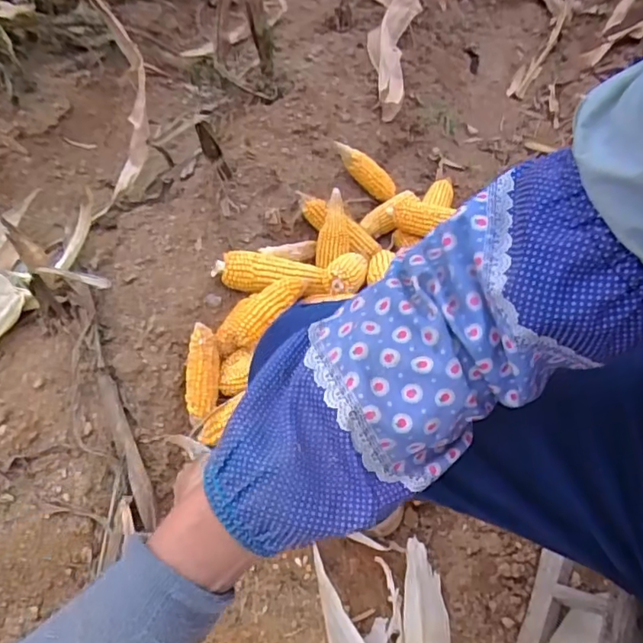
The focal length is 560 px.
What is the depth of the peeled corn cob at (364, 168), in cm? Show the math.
Endpoints: (334, 141), (391, 198)
Actual size ~ 14.8 cm
Apparent size = sqrt((391 - 334)**2 + (198 - 141)**2) = 81 px
Distance = focal length * actual size / apparent size = 560 * 14.8 / 81 = 102.3 cm
